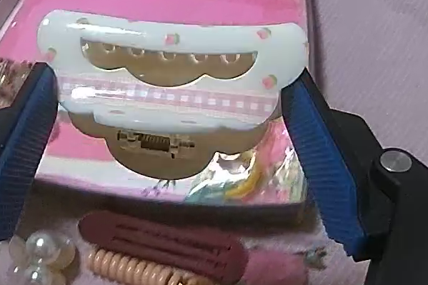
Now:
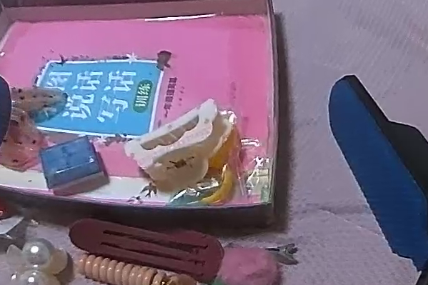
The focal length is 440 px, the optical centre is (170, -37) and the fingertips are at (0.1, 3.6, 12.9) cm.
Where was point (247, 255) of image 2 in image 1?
[274, 259]
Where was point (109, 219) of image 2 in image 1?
[123, 212]
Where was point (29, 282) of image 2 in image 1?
[32, 278]
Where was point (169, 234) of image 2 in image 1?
[188, 231]
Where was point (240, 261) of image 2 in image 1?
[266, 265]
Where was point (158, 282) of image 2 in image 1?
[174, 284]
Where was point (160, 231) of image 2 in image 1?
[178, 227]
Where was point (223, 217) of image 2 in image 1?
[248, 215]
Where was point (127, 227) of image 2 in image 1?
[142, 221]
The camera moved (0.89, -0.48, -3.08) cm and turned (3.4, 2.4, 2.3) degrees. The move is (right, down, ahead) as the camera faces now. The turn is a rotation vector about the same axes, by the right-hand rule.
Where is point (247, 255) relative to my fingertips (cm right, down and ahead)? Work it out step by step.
Match in image 1: (274, 259)
Lens distortion: noticeable, but triangulation still works here
With the camera's turn undone = (274, 259) rotated by (-3.4, -2.4, -2.3) degrees = (271, 291)
Parallax in y = 291 - 255 = 36 px
Pixels from centre = 291 - (-37) = 328 px
Depth = (focal length * move down - pixels from centre * move ahead) / parallax = (440 * (-0.48) - 328 * (-3.08)) / 36 = (-211.2 - (-1010.24)) / 36 = 799.04 / 36 = 22.2 cm
Right of the camera: about 4.7 cm
Down from the camera: about 17.8 cm
From the fingertips = (right, down, depth) - fingertips = (4.7, 17.8, 22.2) - (0.1, 3.6, 12.9) = (4.6, 14.2, 9.3) cm
Would closing now pinch that exact spot? no
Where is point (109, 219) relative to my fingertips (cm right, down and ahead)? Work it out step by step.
Match in image 1: (123, 212)
Lens distortion: too large to triangulate
Estimated depth: about 26.6 cm
Right of the camera: about -4.2 cm
Down from the camera: about 17.8 cm
From the fingertips = (right, down, depth) - fingertips = (-4.2, 17.8, 26.6) - (0.1, 3.6, 12.9) = (-4.3, 14.2, 13.7) cm
Would closing now pinch that exact spot? no
